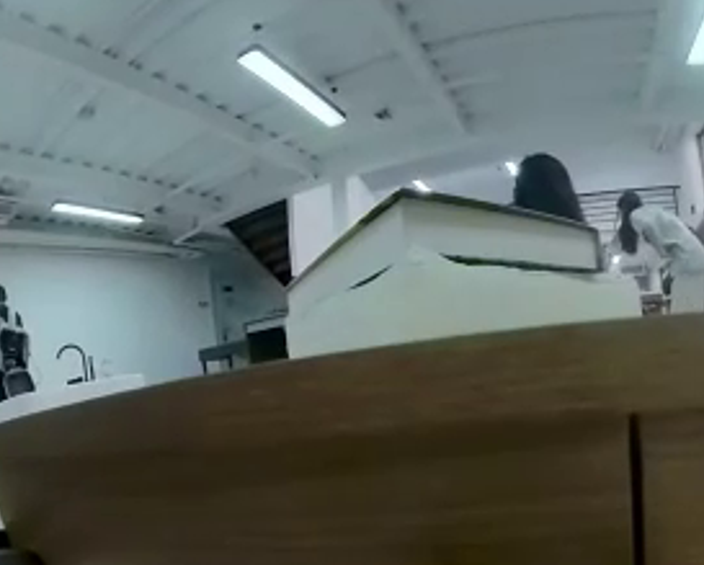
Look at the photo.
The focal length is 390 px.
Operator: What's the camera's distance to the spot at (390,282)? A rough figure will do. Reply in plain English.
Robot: That's 20 cm.
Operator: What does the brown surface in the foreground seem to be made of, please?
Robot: It seems to be made of wood or a wood-look material.
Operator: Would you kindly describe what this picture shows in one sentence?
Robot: It is a low, tilted view across a brown surface towards a large white box-like object, with two dark-haired people, a black tap and ceiling lights in a white room behind it.
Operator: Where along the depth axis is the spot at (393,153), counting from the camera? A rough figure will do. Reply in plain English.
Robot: Roughly 464 cm.
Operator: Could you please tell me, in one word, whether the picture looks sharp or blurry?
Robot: Blurry
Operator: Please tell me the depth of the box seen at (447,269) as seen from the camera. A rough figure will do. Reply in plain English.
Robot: I'd estimate 19 cm.
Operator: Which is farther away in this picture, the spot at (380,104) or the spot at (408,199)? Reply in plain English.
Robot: The spot at (380,104) sits farther back.
